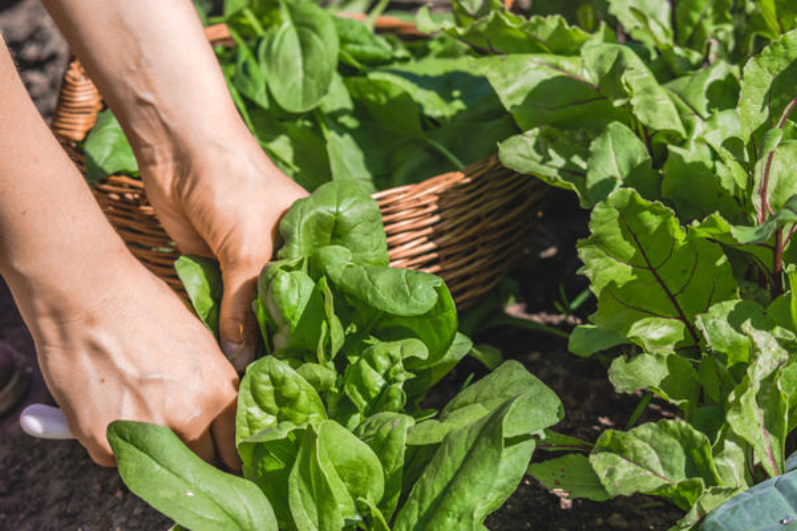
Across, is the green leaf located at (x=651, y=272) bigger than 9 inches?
No

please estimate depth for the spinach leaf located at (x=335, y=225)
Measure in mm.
683 millimetres

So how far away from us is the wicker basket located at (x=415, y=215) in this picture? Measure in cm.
76.5 centimetres

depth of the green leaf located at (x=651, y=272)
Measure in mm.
664 millimetres

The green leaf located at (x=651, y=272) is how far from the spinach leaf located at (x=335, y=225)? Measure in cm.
20.0 centimetres

